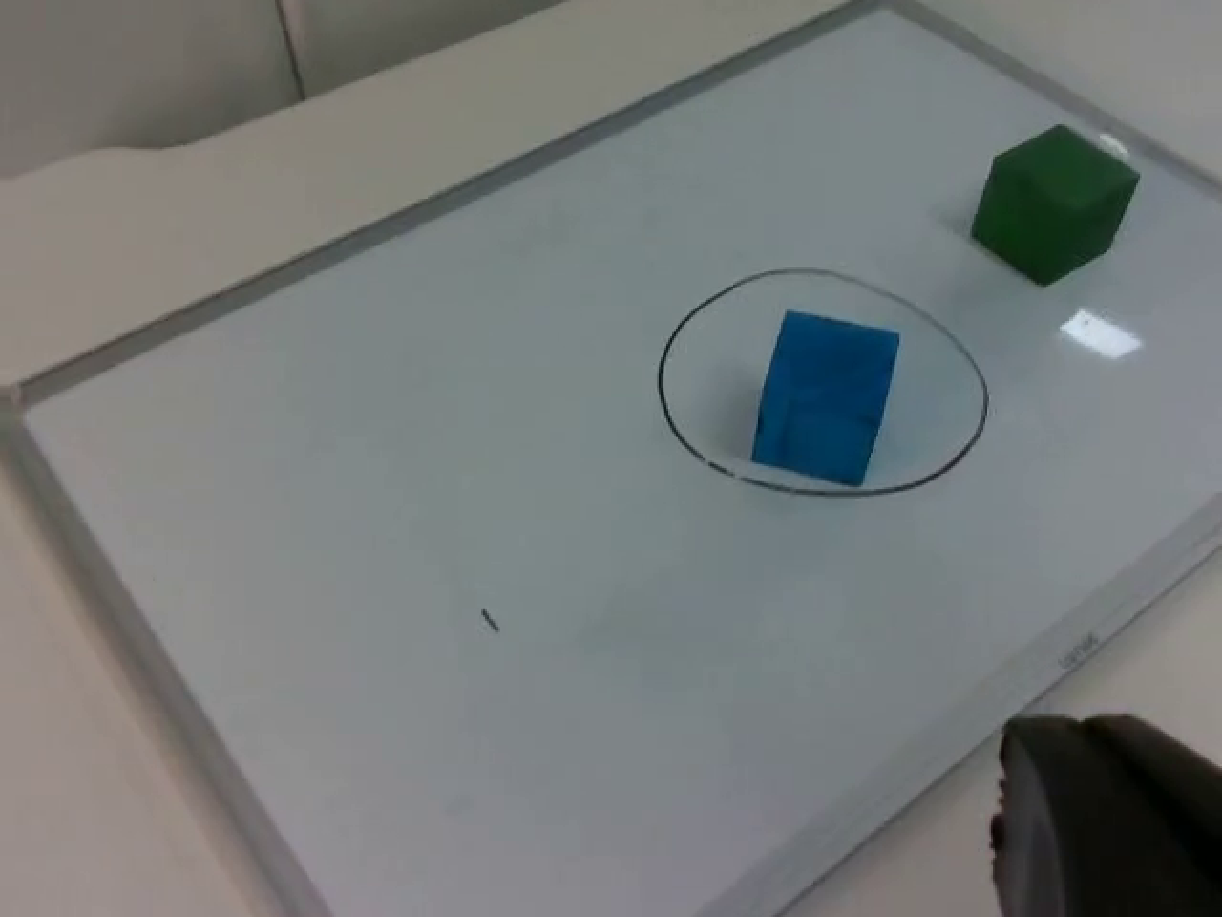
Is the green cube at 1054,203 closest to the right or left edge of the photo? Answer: right
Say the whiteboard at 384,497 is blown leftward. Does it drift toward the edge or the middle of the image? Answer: the edge
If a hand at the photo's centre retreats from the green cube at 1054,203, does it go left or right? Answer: left
